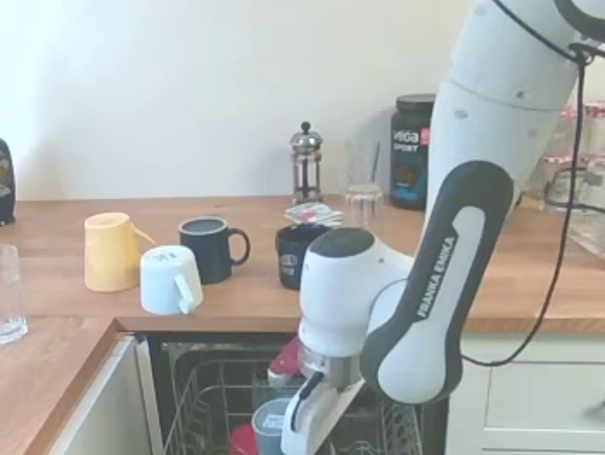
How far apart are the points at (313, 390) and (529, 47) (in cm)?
42.6
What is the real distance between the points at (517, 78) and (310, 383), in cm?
39.3
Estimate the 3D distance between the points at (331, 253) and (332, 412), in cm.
21.9
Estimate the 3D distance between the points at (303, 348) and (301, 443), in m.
0.109
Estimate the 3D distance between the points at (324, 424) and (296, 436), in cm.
4.7
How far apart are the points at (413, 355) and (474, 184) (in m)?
0.169
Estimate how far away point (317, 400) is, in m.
0.789
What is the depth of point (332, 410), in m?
0.835
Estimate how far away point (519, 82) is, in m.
0.553
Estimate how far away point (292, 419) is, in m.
0.773
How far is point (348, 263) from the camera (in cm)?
72.2
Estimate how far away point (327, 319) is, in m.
0.756
